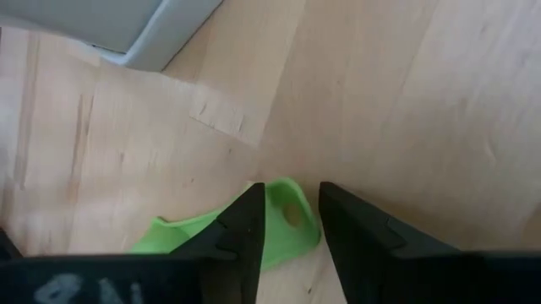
Quick one: the spot at (419, 12) nearer the lens than the green cup at (279, 228)? (yes/no) Answer: Yes.
Checking: how far is the spot at (34, 253) from my camera right now, in centimeters? No need to be exact. Answer: ~26 cm.
So how far away from us is the spot at (215, 196) in this picture, in centimeters? No need to be exact. Answer: ~13 cm.
Which is closer to the camera if you compare the spot at (222, 40) and the spot at (526, 208)? Answer: The spot at (526, 208).
Which one's nearer, the spot at (520, 35) or the spot at (184, 29)? Answer: The spot at (520, 35).
Based on this photo, what's the distance between the green cup at (279, 228) and the spot at (184, 29), in centimeters? No need to be exact. Answer: ~10 cm.
